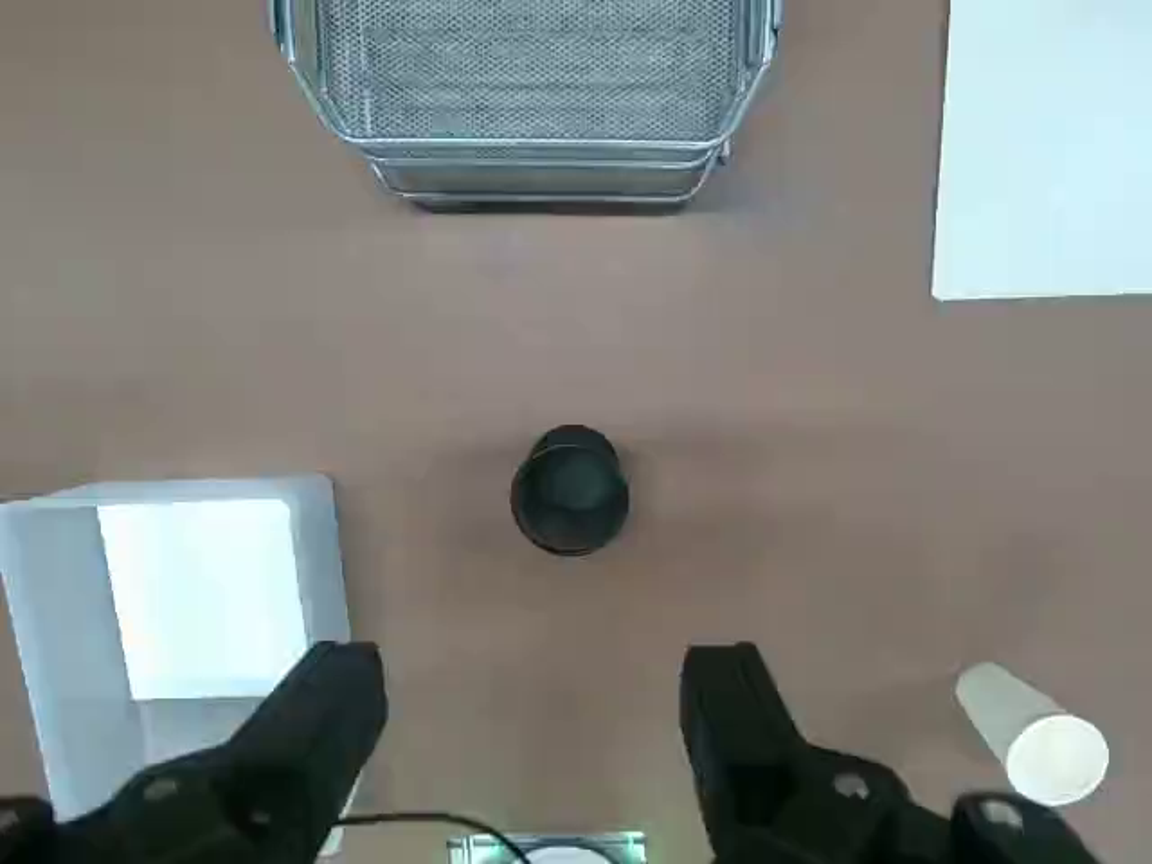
**Quick check: the paper cup wider than 10 cm? Write 1 for yes and 0 for no.**
0

